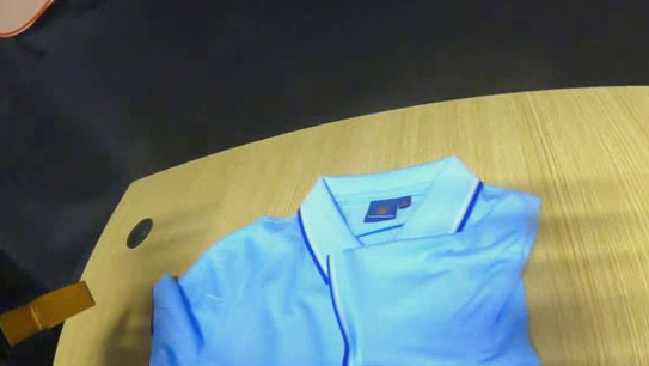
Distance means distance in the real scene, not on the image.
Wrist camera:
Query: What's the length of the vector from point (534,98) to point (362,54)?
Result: Around 19.6cm.
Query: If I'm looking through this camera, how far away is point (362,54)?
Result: Around 39.0cm.
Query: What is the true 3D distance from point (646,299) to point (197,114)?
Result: Around 52.8cm.
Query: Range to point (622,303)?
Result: Around 18.1cm.
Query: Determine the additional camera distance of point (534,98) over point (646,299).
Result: Around 20.2cm.
